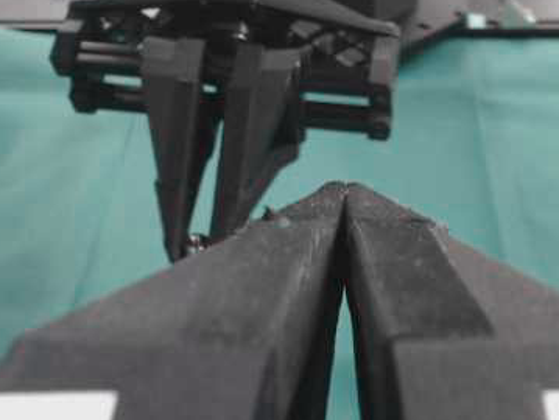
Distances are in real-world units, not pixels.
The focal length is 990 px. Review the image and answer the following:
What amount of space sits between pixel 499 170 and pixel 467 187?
0.026 metres

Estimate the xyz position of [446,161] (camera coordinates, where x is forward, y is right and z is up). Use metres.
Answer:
(0.577, 0.098, 0.029)

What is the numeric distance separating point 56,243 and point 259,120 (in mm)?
231

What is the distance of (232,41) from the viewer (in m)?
0.357

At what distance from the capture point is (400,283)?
0.255 ft

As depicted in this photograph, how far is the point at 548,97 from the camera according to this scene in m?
0.627

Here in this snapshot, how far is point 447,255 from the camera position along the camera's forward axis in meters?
0.086

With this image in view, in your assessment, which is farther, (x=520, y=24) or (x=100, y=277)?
(x=520, y=24)

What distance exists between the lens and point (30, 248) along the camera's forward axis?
0.531 m

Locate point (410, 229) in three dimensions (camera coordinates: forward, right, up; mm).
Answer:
(98, 13, -2)

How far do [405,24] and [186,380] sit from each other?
0.628 metres

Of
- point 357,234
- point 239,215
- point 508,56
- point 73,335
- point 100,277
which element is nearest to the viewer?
point 73,335

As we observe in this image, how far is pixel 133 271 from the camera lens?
20.33 inches

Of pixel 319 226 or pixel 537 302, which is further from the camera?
pixel 319 226

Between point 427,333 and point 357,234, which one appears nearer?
point 427,333

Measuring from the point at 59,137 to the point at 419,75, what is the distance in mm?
232

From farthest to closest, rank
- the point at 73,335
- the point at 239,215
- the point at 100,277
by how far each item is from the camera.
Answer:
the point at 100,277 > the point at 239,215 > the point at 73,335

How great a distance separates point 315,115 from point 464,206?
19.4 cm

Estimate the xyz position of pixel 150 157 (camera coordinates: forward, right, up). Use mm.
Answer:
(583, -75, 31)

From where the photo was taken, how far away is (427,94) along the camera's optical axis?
0.630 meters

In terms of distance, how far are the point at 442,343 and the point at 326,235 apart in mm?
38

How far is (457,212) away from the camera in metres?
0.542

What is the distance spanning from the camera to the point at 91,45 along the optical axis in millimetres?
381
